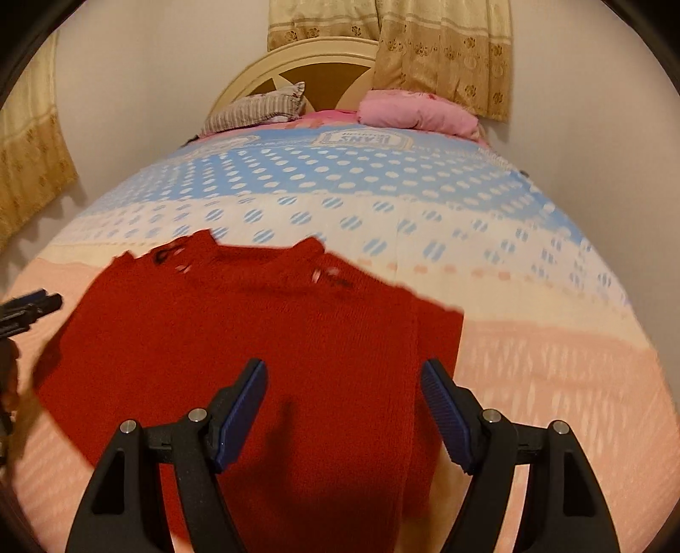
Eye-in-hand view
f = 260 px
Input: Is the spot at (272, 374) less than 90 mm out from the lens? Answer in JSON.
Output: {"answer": false}
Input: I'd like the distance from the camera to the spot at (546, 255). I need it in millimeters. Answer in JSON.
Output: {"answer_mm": 295}
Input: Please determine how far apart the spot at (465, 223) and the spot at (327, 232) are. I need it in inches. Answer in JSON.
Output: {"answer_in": 7.8}
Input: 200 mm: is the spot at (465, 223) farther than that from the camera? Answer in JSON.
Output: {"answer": true}
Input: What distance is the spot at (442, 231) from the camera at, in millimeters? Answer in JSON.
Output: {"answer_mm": 323}
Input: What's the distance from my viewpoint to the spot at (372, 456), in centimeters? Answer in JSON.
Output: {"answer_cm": 11.8}
